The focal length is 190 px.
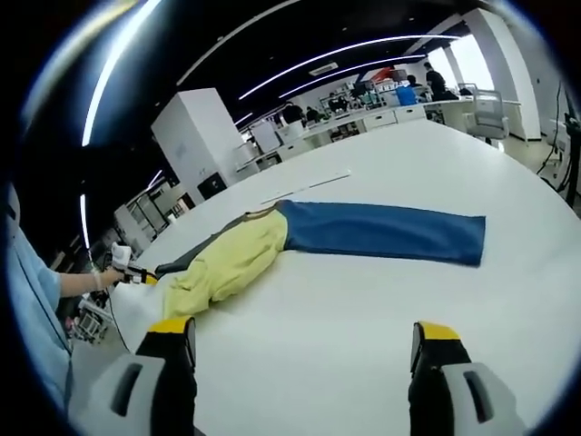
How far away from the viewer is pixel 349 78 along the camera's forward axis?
428.8 centimetres

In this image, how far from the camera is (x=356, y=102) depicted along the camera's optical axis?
434.2 centimetres

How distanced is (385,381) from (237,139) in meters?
3.568

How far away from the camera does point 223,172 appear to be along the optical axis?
2.608 metres

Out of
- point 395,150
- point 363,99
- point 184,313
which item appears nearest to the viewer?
point 184,313

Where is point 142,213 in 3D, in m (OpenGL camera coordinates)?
(-4.826, 0.593, -4.353)

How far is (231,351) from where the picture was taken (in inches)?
7.58

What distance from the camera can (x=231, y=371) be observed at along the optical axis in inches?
6.59

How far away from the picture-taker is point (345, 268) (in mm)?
231

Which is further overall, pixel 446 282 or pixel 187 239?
pixel 187 239

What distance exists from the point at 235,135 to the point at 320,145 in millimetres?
1511

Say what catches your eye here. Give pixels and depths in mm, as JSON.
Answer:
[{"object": "blue sleeve", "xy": [381, 232], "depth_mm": 243}, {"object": "garment", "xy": [272, 245], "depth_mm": 319}]

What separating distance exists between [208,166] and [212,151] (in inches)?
9.81

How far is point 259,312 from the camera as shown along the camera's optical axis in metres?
0.233

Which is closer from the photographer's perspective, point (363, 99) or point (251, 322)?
point (251, 322)

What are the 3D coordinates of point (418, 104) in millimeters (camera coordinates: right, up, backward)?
(1340, 1469, -1503)

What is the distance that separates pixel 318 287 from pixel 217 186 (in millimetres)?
2742

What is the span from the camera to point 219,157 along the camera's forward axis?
8.394 feet
